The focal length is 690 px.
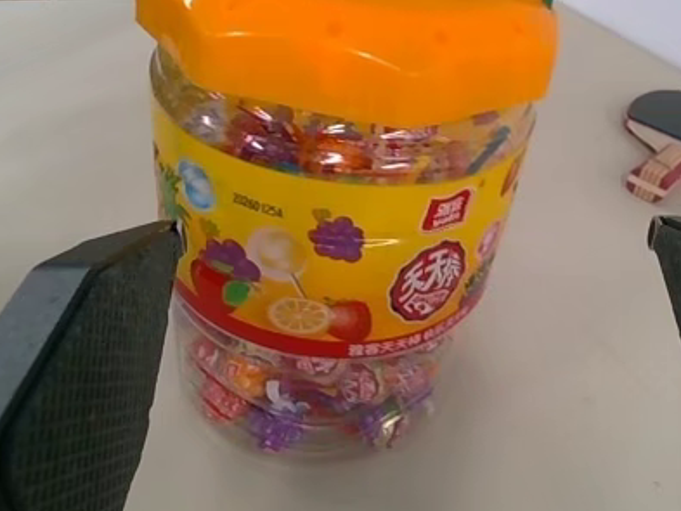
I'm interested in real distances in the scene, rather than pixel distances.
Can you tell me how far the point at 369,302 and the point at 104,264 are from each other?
16.5 cm

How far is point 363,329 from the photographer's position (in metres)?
0.248

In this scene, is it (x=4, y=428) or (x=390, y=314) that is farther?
(x=390, y=314)

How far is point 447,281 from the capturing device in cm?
24.3

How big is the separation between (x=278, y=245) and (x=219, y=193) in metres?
0.025

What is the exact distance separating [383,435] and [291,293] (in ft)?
0.315

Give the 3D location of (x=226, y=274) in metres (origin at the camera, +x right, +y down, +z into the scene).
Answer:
(-0.040, 0.006, 0.241)

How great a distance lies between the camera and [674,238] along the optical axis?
0.097 m

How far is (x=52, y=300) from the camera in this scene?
0.237 ft

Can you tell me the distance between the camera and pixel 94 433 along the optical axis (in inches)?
2.88

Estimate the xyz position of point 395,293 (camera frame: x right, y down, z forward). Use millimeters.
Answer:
(19, 13, 238)

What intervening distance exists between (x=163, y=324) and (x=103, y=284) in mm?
24

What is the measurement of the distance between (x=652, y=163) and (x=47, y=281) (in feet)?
1.621

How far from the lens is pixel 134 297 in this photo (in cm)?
8.6

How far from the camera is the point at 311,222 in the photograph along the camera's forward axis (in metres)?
0.217

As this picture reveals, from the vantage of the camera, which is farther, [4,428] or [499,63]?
[499,63]

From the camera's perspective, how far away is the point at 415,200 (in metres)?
0.213

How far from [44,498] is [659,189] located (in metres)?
0.472

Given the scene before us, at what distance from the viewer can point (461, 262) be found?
0.241 metres

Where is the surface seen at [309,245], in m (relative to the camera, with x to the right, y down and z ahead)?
(-0.010, -0.004, 0.223)
